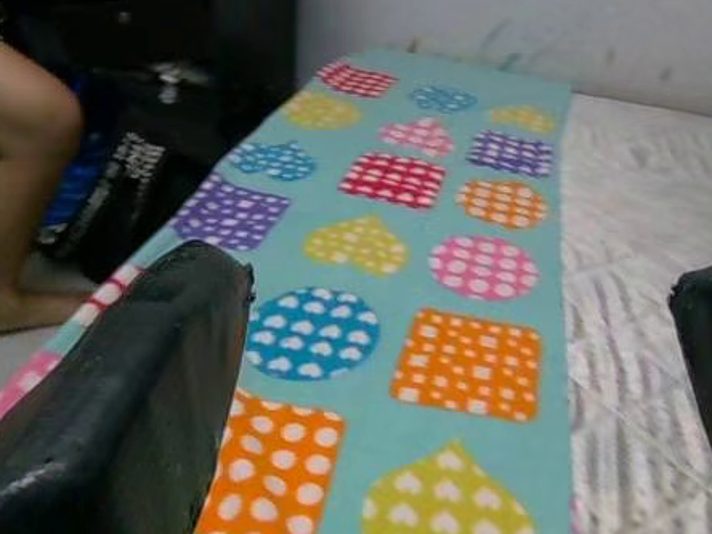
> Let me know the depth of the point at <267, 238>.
780 millimetres
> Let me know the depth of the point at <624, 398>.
602 millimetres
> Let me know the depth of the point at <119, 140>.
1201 millimetres
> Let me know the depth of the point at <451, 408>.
578 millimetres
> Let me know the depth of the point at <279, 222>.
811 millimetres
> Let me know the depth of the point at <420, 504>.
496 millimetres
